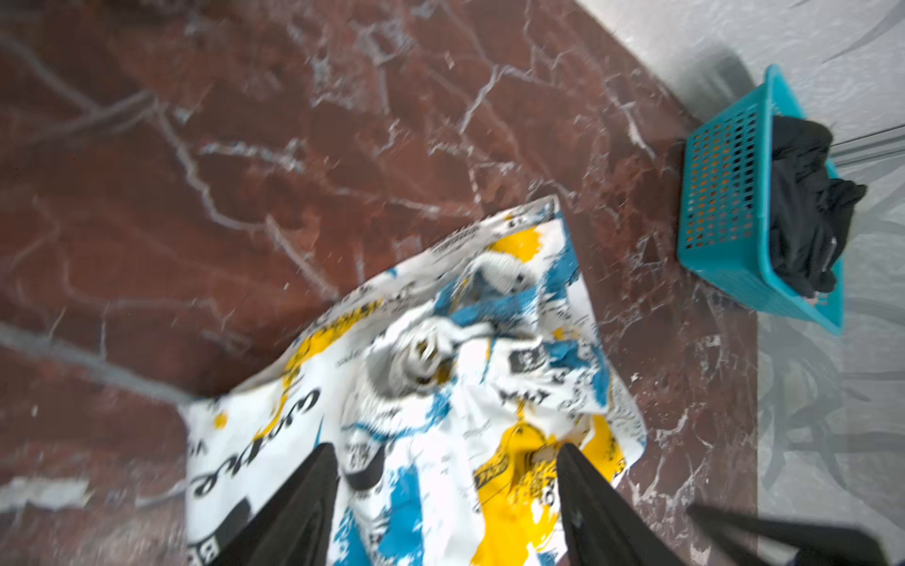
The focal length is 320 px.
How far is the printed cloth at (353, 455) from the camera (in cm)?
19.5
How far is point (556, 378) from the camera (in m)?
0.228
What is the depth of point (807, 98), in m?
0.501
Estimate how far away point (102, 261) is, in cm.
16.1
